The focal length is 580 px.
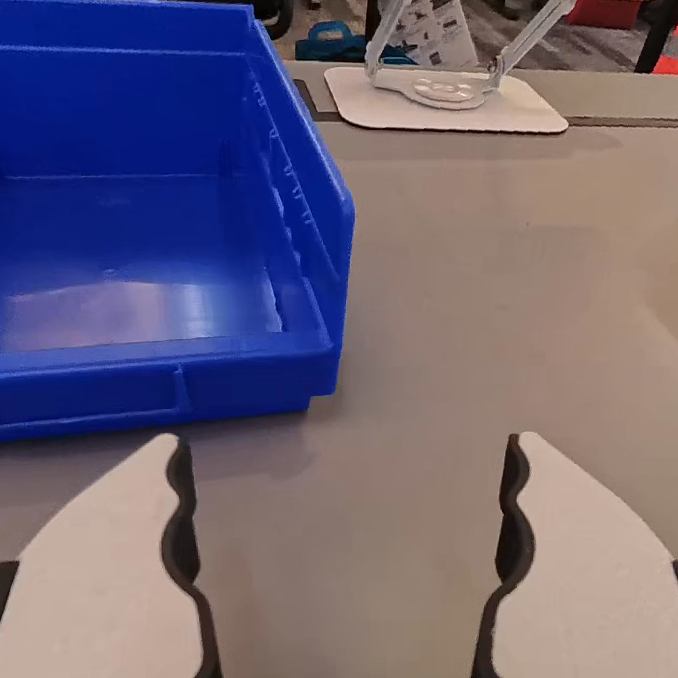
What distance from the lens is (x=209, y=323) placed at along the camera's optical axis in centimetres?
33.4

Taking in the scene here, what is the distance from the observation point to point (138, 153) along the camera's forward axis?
0.465 metres

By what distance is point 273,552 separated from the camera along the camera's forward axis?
0.707 ft

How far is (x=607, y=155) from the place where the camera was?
1.923 feet

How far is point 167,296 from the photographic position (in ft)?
1.155

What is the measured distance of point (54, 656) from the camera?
2.62 inches

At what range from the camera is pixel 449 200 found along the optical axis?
0.485 metres

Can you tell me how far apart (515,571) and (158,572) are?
0.182 ft

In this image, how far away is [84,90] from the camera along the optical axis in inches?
17.26

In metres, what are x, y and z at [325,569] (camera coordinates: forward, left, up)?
(0.210, 0.005, -0.091)

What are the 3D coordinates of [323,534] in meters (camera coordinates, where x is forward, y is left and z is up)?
(0.224, 0.006, -0.081)

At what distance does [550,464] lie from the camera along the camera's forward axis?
10.8cm

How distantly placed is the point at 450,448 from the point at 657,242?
286mm

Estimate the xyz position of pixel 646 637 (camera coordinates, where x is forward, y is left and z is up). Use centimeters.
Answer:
(6.7, -4.0, -3.9)
